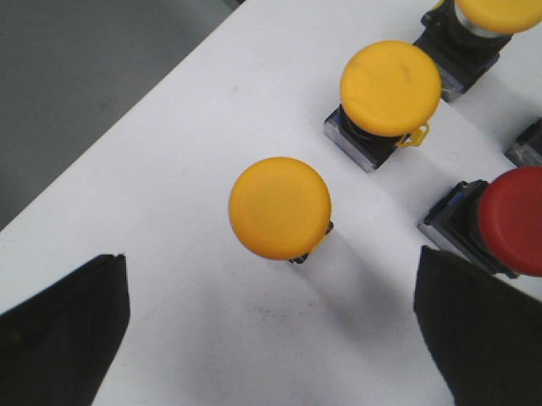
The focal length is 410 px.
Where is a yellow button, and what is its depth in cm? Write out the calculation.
Location: (279, 198)
Opposite edges: (280, 157), (280, 259)
Apparent span = 259 - 157 = 102 px
Real span ~ 3.7 cm
Distance from the camera = focal length * real span / apparent span = 410 * 3.7 / 102 = 14.9 cm
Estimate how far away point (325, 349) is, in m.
0.212
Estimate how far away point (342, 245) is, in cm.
22.0
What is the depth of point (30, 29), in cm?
108.8
